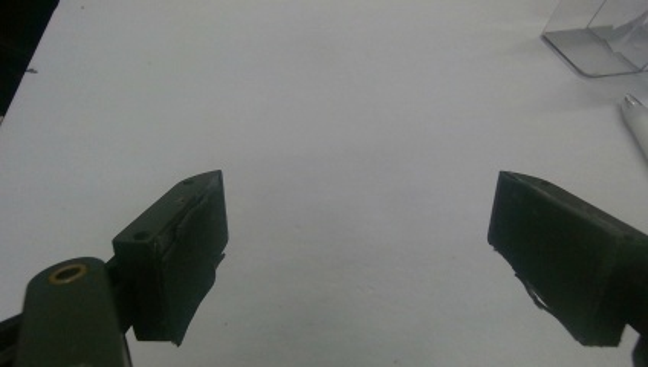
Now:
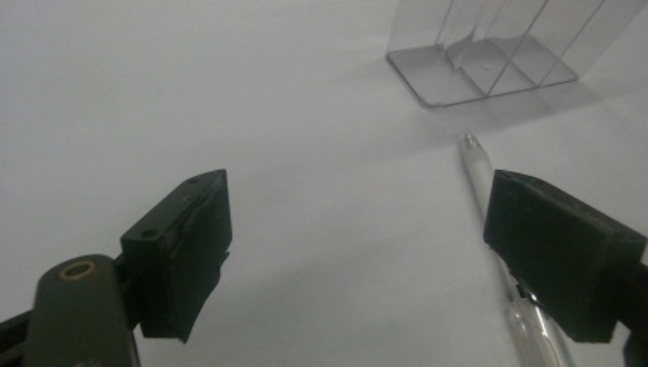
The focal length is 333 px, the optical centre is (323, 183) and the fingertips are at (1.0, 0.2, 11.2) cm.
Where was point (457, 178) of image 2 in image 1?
[619, 131]
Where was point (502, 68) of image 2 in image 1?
out of view
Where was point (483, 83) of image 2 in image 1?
[637, 60]
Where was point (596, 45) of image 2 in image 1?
out of view
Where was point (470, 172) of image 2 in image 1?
[632, 125]
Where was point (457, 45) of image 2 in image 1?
[624, 27]
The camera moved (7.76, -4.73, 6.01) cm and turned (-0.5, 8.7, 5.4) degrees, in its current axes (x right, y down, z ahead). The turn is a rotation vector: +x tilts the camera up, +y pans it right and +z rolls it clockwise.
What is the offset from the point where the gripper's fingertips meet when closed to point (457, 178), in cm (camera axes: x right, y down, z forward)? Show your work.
In image 1: (619, 131)
Lens distortion: small
Corrected for the turn = (619, 131) rotated by (0.5, -8.7, -5.4) degrees = (534, 111)
Shift in x = 534 - 457 = 77 px
Pixels from centre = 534 - 323 = 211 px
Depth = (focal length * move right - pixels from centre * move ahead) / shift = (333 * 7.76 - 211 * 6.01) / 77 = (2584.08 - 1268.11) / 77 = 1315.97 / 77 = 17.1 cm
Right of the camera = (x - centre x) * depth / focal length = (457 - 323) * 17.1 / 333 = 6.9 cm
Down from the camera = (y - centre y) * depth / focal length = (178 - 183) * 17.1 / 333 = -0.3 cm
From the fingertips = (right, down, depth) - fingertips = (6.9, -0.3, 17.1) - (1.0, 0.2, 11.2) = (5.9, -0.5, 5.9) cm
Would the fingertips close on that exact spot? no
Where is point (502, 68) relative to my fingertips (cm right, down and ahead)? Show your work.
In image 1: out of view, so can't triangulate
Estimated depth ≈ 18.6 cm
Right of the camera = (x - centre x) * depth / focal length = (502 - 323) * 18.6 / 333 = 10.0 cm
Down from the camera = (y - centre y) * depth / focal length = (68 - 183) * 18.6 / 333 = -6.4 cm
From the fingertips = (right, down, depth) - fingertips = (10.0, -6.4, 18.6) - (1.0, 0.2, 11.2) = (9.0, -6.6, 7.4) cm
Would the fingertips close on that exact spot? no
